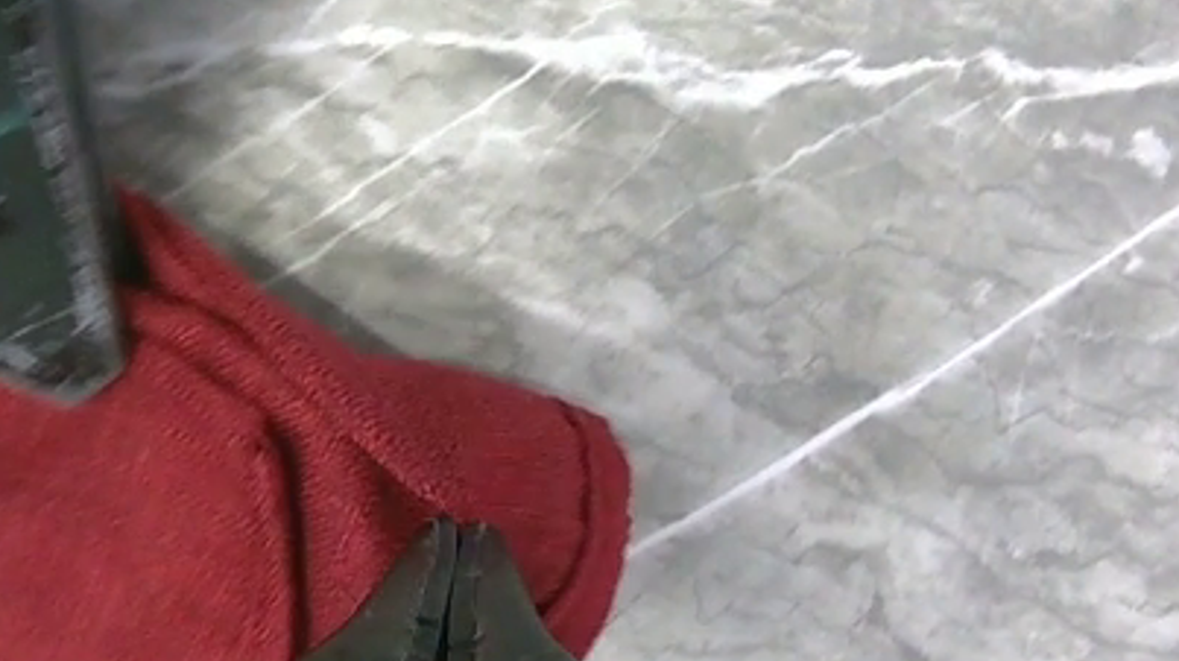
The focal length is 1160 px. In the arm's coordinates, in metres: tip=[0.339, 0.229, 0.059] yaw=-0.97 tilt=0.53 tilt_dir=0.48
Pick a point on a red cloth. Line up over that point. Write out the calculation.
Red cloth: at (115, 563)
Spot straight below the gripper: (453, 477)
Offset right in the image ≈ -0.055 m
Offset up in the image ≈ -0.018 m
Image right, in the arm's axes = (cos(yaw), sin(yaw)) = (cos(-0.97), sin(-0.97)) = (0.565, -0.825)
Image up, in the arm's axes = (-sin(yaw), cos(yaw)) = (0.825, 0.565)
Move = offset right × image right + offset up × image up = -0.055 × (0.565, -0.825) + (-0.018) × (0.825, 0.565) = (-0.046, 0.035) m
Goal = tip + move = (0.339, 0.229) + (-0.046, 0.035) = (0.293, 0.264) m
Distance to move = √((-0.046)² + 0.035²) = 0.058 m
Lined up already (within 0.02 m)? 0.058 ≥ 0.02, so no
